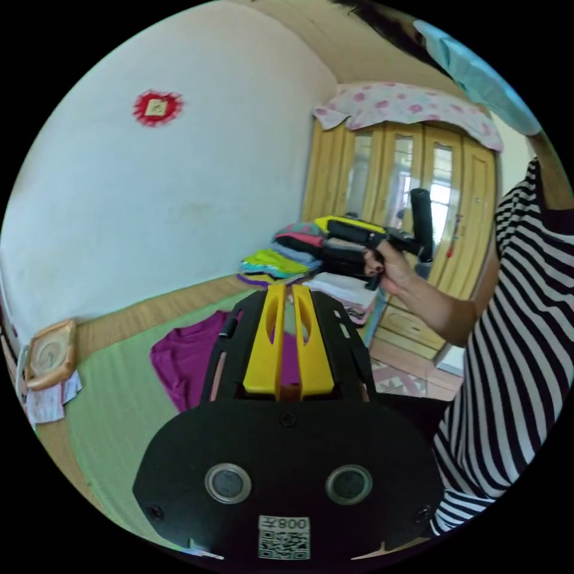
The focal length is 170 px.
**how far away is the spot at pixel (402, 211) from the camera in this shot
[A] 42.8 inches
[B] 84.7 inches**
[A] 42.8 inches

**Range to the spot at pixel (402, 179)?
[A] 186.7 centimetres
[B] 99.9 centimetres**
[B] 99.9 centimetres

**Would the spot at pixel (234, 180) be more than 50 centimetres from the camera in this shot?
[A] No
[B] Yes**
[B] Yes

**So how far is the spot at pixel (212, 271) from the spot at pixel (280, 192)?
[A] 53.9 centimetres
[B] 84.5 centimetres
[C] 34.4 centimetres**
[B] 84.5 centimetres

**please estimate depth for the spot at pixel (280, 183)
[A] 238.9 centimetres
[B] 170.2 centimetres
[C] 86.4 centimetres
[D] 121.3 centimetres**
[D] 121.3 centimetres

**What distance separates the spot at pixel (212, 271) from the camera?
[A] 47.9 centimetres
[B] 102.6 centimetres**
[B] 102.6 centimetres

